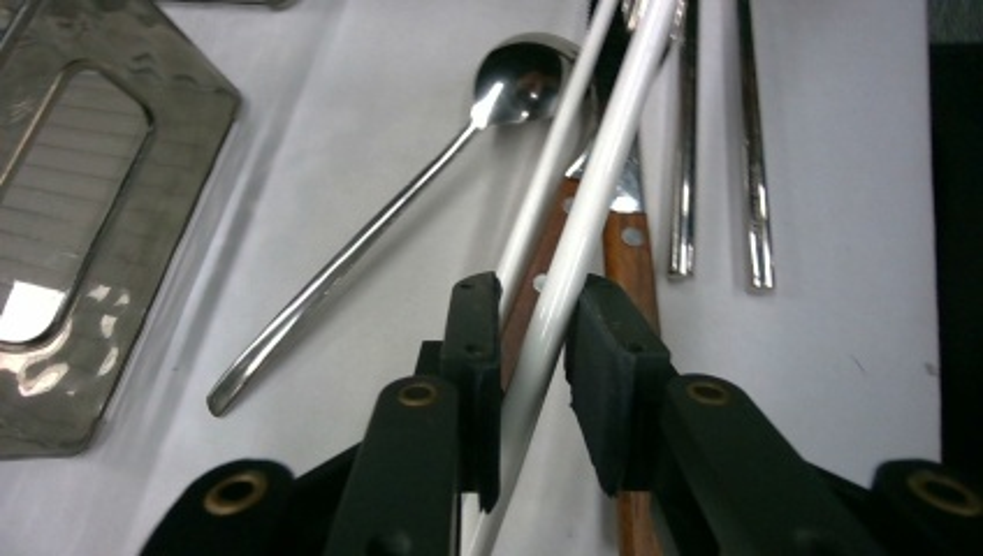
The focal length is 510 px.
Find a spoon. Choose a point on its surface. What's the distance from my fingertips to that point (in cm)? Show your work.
Where the fingertips would meet: pixel (534, 311), depth ≈ 11.4 cm
Spoon: pixel (522, 68), depth ≈ 17.5 cm
Forward = object depth - fingertip depth = 17.5 - 11.4 = 6.1 cm
Right of the fingertips ≈ 0.1 cm
Down from the fingertips ≈ -8.1 cm
Straight-line distance = √(forward² + right² + down²) = √(6.1² + 0.1² + (-8.1)²) = 10.1 cm
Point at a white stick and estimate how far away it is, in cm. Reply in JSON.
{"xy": [587, 214], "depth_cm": 9.3}
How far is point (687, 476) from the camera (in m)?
0.062
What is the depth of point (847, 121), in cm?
16.0
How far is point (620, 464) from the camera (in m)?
0.076
